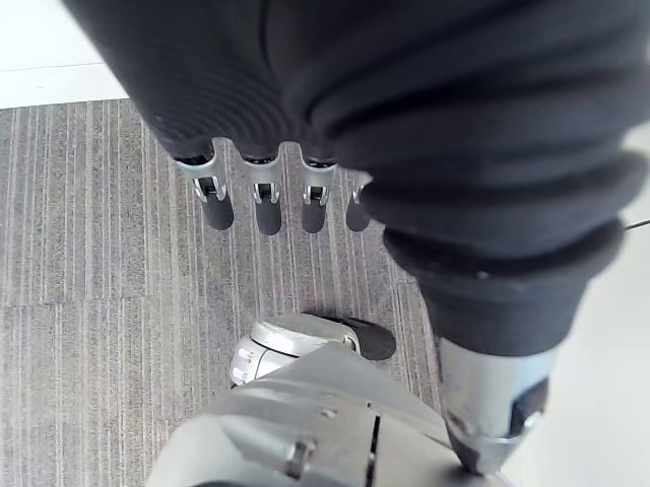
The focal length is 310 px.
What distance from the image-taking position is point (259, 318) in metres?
0.493

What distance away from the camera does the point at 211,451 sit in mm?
80

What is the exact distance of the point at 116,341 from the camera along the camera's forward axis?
1.563ft

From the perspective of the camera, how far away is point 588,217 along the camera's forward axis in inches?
2.10

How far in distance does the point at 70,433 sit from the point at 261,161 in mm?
575

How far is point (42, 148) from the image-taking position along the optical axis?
0.492 metres

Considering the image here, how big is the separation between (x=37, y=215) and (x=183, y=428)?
586 millimetres

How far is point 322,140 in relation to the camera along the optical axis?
7.5 centimetres

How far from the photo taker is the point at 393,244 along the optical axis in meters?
0.067

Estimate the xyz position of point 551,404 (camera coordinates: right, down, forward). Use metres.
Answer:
(0.318, 0.221, 0.450)

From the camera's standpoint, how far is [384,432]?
94 mm

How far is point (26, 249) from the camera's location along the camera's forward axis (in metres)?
0.477

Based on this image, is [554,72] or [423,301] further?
[423,301]

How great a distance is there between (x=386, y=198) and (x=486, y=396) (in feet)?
0.171

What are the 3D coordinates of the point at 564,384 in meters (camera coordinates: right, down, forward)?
(0.312, 0.178, 0.419)

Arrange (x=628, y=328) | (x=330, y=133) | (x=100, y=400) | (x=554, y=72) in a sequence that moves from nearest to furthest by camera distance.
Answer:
(x=554, y=72) < (x=330, y=133) < (x=628, y=328) < (x=100, y=400)

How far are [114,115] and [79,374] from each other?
0.413 metres

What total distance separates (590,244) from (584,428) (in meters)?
0.480

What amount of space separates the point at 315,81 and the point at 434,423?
114 millimetres

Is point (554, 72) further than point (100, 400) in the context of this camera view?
No

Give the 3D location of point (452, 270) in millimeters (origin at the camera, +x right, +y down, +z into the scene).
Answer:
(22, 3, 58)

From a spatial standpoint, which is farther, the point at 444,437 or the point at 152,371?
the point at 152,371

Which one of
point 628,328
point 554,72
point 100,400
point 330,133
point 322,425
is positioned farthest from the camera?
point 100,400
